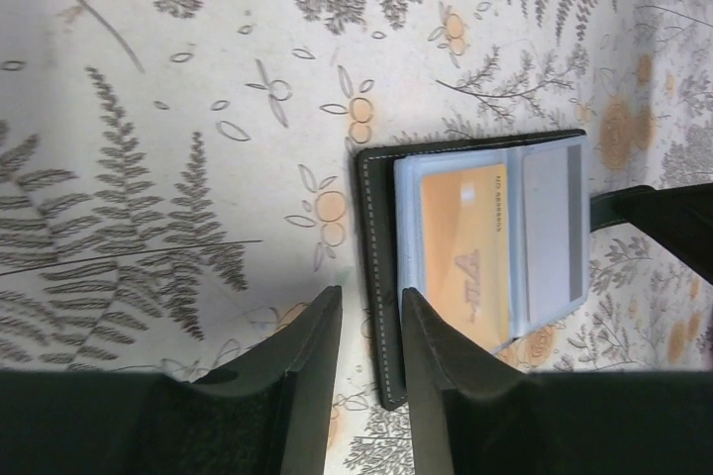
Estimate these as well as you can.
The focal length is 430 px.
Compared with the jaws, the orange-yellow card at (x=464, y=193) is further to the right in the image.
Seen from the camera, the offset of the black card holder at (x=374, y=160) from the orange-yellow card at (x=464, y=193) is 0.037 meters left, 0.009 meters up and 0.022 meters back.
